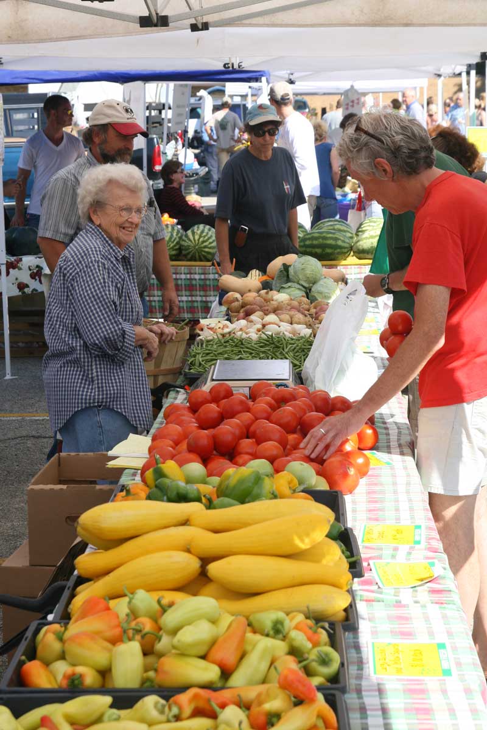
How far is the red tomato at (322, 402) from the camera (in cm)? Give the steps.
Endpoints: (324, 391), (324, 416)
Physical size ≈ 9.3 cm
Apparent size = 416 - 391 = 25 px
Focal length ≈ 810 px
Depth = focal length · physical size / apparent size = 810 · 9.3 / 25 = 301.3 cm
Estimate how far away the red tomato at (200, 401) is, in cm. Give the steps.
Endpoints: (188, 406), (209, 392)
Physical size ≈ 9.5 cm
Apparent size = √((209 - 188)² + (406 - 392)²) = 25 px
Depth = focal length · physical size / apparent size = 810 · 9.5 / 25 = 307.8 cm
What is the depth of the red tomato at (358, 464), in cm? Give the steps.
Endpoints: (347, 451), (365, 475)
Physical size ≈ 10.1 cm
Apparent size = √((365 - 347)² + (475 - 451)²) = 30 px
Depth = focal length · physical size / apparent size = 810 · 10.1 / 30 = 272.7 cm
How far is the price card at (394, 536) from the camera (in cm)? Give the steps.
Endpoints: (362, 534), (421, 534)
Physical size ≈ 16.5 cm
Apparent size = 421 - 362 = 59 px
Depth = focal length · physical size / apparent size = 810 · 16.5 / 59 = 226.5 cm
